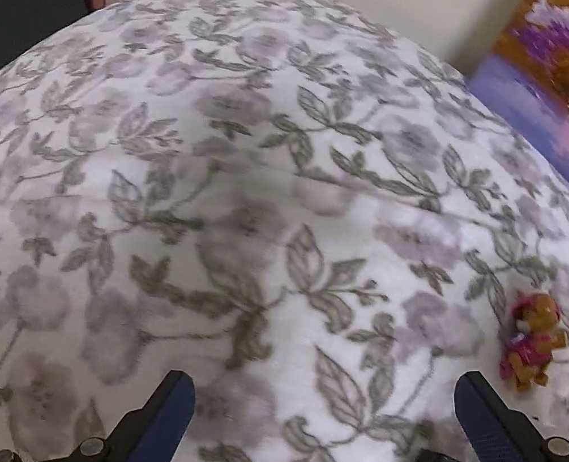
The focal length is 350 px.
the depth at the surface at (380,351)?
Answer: about 8.6 inches
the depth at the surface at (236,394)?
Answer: about 7.8 inches
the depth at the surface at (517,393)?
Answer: about 8.1 inches
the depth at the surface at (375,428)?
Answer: about 7.6 inches
